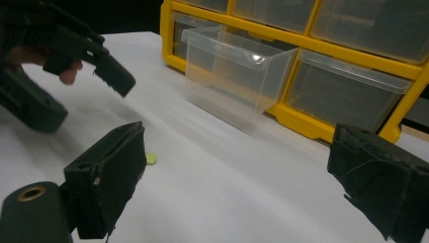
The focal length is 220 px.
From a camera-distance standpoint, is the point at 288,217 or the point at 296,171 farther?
the point at 296,171

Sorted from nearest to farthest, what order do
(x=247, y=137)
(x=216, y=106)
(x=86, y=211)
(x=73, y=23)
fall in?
(x=86, y=211) < (x=73, y=23) < (x=247, y=137) < (x=216, y=106)

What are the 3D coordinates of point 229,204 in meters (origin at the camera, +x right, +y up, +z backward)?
(0.013, -0.071, -0.189)

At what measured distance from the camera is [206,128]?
0.28 meters

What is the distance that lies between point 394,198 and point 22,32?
244 millimetres

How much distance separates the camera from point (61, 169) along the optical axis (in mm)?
194

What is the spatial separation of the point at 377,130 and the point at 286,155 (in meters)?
0.11

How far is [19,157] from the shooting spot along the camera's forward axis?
0.653 ft

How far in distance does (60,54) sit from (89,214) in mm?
190

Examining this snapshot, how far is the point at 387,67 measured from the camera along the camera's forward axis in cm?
22.4

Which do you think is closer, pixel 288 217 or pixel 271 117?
pixel 288 217

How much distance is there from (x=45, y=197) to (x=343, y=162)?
98mm

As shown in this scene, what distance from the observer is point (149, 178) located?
201 millimetres

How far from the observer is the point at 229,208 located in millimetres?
186

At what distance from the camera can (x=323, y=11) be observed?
0.818 feet

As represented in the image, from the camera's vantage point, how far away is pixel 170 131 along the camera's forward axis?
265 mm

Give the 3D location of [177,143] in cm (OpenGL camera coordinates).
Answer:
(-4.1, -2.5, -24.8)
